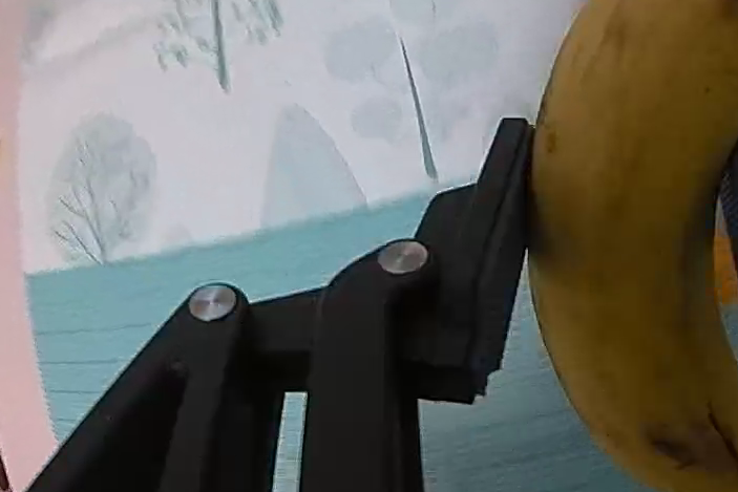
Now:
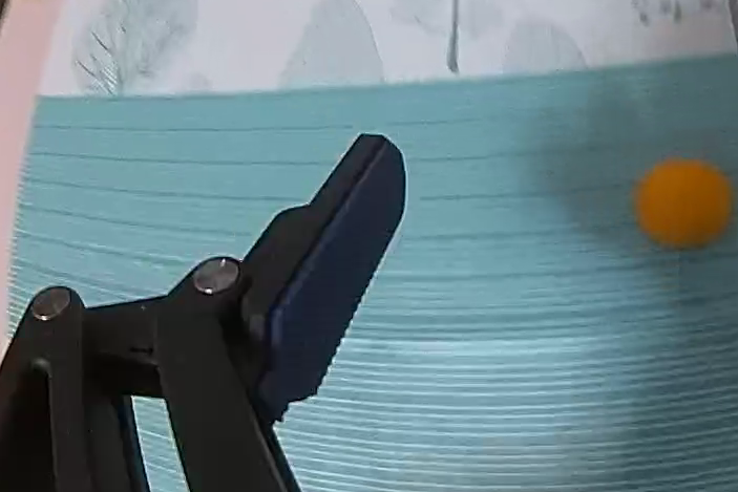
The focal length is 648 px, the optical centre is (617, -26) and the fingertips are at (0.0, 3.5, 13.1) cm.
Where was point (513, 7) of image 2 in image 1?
[479, 99]
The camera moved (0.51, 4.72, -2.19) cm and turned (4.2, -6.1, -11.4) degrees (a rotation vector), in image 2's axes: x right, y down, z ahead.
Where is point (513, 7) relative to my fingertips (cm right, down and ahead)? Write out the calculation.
Same point in image 1: (479, 99)
Lens distortion: small
With the camera's turn undone = (479, 99) rotated by (-4.2, 6.1, 11.4) degrees = (521, 123)
Disparity in y = 123 - 7 = 116 px
Pixels from centre = 123 - (-26) = 149 px
Depth = (focal length * move down - pixels from centre * move ahead) / disparity = (648 * 4.72 - 149 * (-2.19)) / 116 = (3058.56 - (-326.31)) / 116 = 3384.87 / 116 = 29.2 cm
Right of the camera = (x - centre x) * depth / focal length = (513 - 617) * 29.2 / 648 = -4.7 cm
Down from the camera = (y - centre y) * depth / focal length = (7 - (-26)) * 29.2 / 648 = 1.5 cm
From the fingertips = (right, down, depth) - fingertips = (-4.7, 1.5, 29.2) - (0.0, 3.5, 13.1) = (-4.7, -2.0, 16.1) cm
Between the fingers? no
